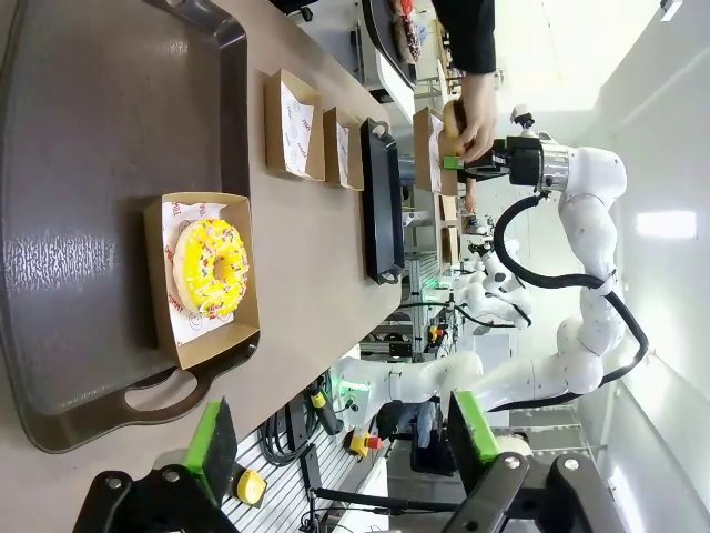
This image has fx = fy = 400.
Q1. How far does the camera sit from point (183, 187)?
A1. about 0.35 m

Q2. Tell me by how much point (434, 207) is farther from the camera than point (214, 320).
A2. about 2.01 m

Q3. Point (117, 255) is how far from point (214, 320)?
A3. about 0.13 m

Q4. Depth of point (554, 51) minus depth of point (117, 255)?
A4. about 3.08 m

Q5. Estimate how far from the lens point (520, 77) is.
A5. about 3.58 m

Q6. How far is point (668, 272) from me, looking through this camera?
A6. about 1.96 m

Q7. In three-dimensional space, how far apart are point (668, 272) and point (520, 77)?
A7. about 2.59 m

